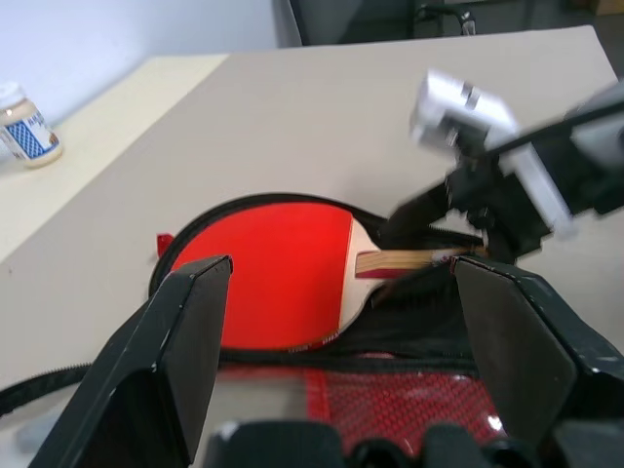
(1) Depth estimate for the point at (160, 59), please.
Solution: 0.829 metres.
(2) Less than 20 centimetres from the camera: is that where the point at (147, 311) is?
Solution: Yes.
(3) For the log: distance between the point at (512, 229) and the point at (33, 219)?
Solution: 0.506 metres.
